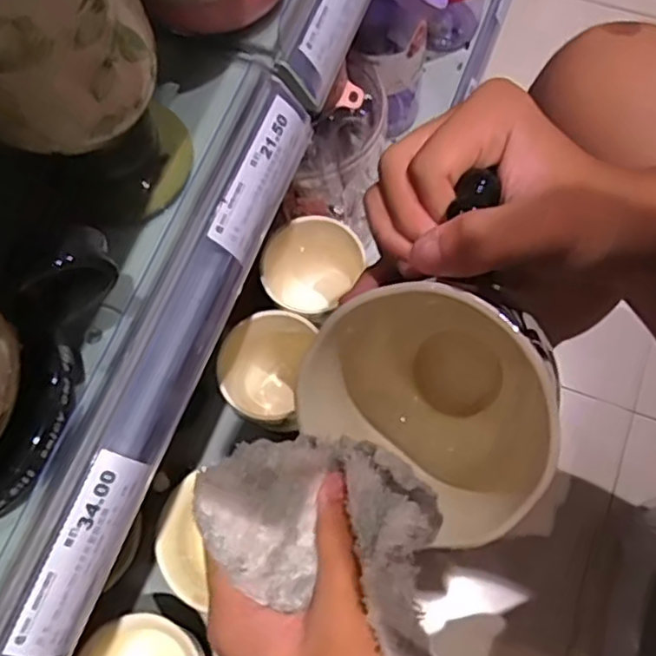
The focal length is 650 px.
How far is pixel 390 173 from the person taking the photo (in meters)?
0.252

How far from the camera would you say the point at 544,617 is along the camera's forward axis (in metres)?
0.723

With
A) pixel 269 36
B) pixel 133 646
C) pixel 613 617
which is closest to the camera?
pixel 269 36

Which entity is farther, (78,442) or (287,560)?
(78,442)

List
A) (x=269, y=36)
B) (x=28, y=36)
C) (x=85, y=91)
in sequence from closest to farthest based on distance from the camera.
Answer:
(x=28, y=36) → (x=85, y=91) → (x=269, y=36)

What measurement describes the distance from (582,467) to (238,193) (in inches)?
25.33

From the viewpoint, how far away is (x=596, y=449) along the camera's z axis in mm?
802

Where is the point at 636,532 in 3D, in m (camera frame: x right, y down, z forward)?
(0.336, 0.222, 0.691)

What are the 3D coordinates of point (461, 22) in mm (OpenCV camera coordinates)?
(158, -363, 762)

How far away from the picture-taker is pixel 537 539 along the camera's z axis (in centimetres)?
74.1

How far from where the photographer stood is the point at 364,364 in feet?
1.016

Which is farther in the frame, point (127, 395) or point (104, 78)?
point (127, 395)

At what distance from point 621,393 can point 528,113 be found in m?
0.637

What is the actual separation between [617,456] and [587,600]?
0.179m

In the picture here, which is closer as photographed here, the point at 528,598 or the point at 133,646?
the point at 133,646

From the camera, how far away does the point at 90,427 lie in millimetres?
297

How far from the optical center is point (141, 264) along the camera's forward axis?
12.57 inches

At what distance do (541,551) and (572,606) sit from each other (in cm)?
6.7

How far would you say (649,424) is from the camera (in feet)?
2.577

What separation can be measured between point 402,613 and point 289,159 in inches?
9.56

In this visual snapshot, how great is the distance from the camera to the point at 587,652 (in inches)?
27.37

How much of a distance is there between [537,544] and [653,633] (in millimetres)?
161

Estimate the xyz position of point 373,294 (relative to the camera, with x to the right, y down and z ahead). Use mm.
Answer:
(17, -12, 241)
